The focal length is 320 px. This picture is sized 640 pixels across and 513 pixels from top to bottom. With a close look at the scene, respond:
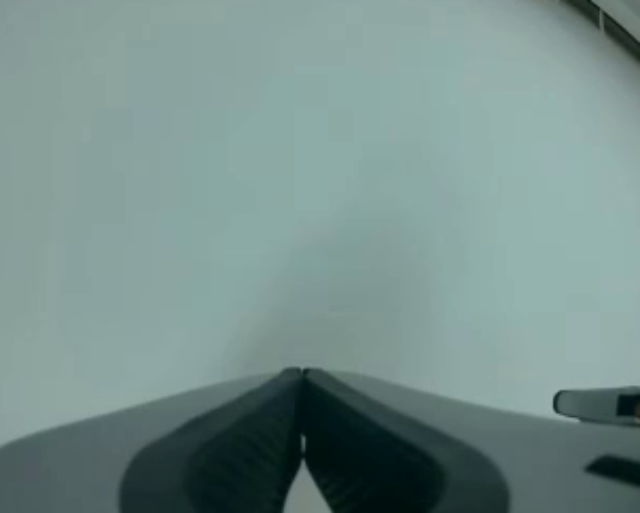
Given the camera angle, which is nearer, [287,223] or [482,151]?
[287,223]

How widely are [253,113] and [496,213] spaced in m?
0.522

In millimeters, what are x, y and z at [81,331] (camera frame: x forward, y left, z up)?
(379, 328, -115)

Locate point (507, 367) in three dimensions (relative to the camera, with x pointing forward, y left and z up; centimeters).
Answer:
(55.0, -34.8, -21.4)

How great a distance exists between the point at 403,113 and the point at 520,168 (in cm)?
31.6

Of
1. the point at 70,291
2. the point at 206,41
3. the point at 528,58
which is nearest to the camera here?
the point at 70,291

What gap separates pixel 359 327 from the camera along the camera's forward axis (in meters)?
0.494

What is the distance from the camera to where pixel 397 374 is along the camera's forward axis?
0.495m

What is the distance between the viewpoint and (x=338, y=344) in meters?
0.481

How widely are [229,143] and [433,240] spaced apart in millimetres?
394

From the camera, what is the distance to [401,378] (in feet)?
1.628

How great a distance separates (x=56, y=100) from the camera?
16.25 inches

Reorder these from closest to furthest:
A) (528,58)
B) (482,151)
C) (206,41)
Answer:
(206,41), (482,151), (528,58)

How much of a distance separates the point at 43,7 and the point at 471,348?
3.671 feet

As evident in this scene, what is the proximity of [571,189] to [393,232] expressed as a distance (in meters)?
0.566

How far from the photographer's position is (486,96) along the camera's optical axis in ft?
2.262

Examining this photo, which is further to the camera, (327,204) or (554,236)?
(554,236)

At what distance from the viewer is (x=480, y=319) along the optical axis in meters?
0.555

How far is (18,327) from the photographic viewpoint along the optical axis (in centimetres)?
34.9

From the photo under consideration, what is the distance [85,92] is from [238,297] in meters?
0.454

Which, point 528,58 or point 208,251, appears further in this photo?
point 528,58

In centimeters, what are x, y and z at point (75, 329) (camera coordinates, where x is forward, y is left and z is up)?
(37.7, 33.8, -11.3)

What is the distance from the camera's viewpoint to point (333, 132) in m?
0.552
